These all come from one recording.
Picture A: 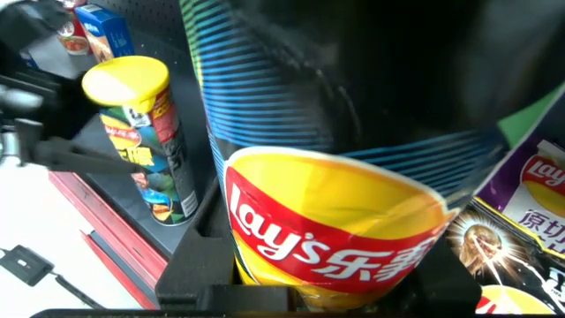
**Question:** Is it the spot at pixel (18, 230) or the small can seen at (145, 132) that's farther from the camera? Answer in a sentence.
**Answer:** The spot at pixel (18, 230) lies farther out.

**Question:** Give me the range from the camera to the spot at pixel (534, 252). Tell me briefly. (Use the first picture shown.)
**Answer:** Maybe 22.3 cm.

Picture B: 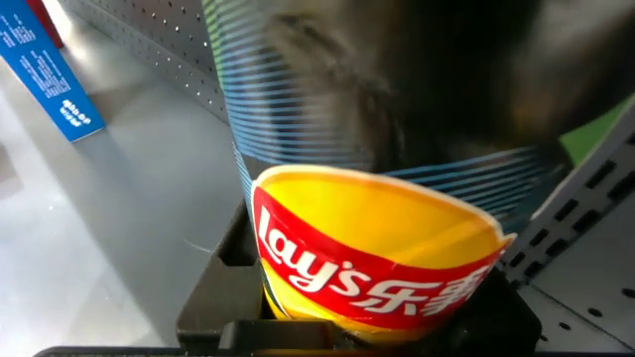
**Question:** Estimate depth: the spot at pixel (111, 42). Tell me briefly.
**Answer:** 49.1 cm.

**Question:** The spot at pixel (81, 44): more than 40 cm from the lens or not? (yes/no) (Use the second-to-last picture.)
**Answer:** Yes.

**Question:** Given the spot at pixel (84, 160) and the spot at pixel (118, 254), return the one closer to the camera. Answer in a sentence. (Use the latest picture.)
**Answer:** I'd say the spot at pixel (118, 254).

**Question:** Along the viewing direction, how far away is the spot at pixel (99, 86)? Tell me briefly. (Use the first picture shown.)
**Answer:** Close to 24.5 cm.

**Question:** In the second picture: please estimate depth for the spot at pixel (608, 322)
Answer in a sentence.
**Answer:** That's 16.2 cm.

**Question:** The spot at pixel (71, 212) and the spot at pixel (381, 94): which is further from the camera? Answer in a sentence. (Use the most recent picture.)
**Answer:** The spot at pixel (71, 212) is further.

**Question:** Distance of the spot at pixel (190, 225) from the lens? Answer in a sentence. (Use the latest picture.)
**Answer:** It's 28.4 cm away.

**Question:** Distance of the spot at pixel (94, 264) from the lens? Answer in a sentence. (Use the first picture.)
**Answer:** The depth is 122.9 cm.

